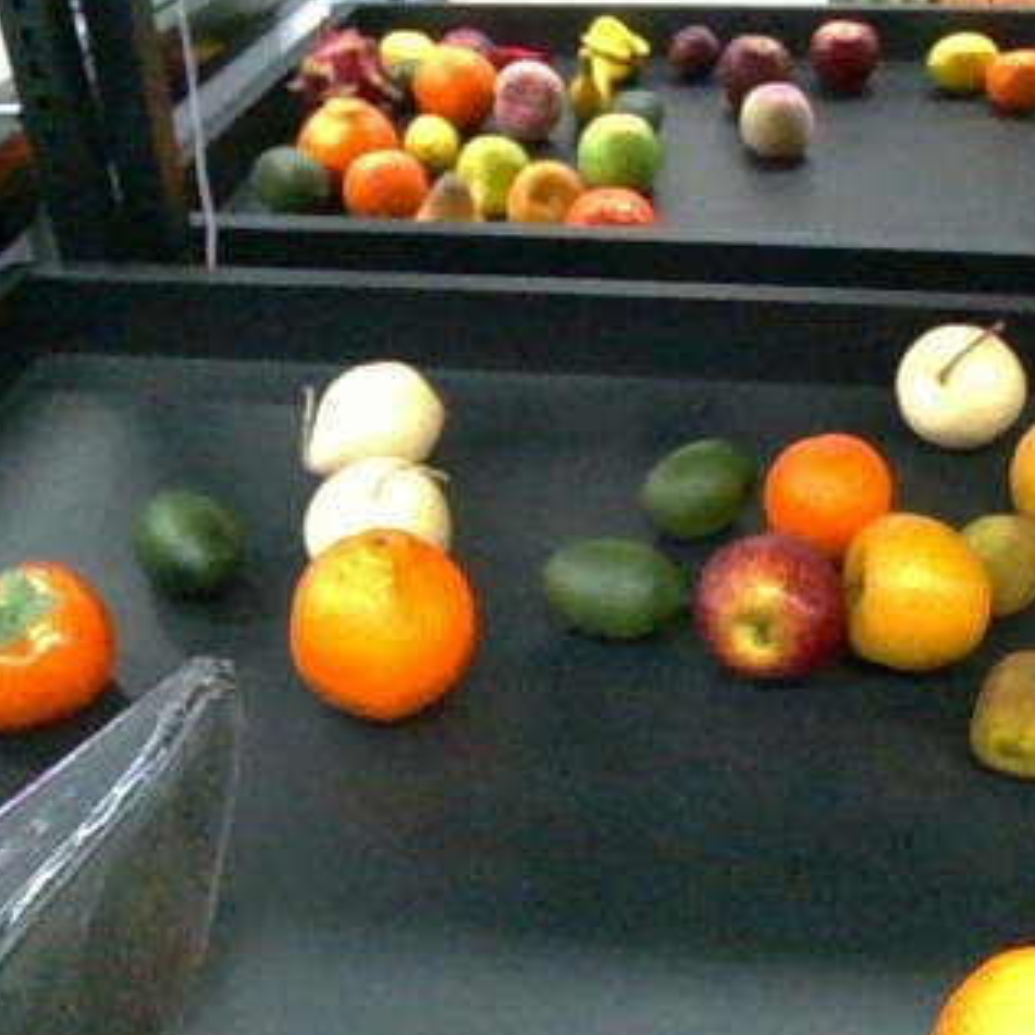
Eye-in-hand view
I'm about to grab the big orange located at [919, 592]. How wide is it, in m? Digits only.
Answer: 0.077
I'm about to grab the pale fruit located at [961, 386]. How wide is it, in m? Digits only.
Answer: 0.087
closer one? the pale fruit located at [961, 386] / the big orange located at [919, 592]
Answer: big orange
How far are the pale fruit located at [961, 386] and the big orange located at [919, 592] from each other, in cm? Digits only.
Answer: 23.8
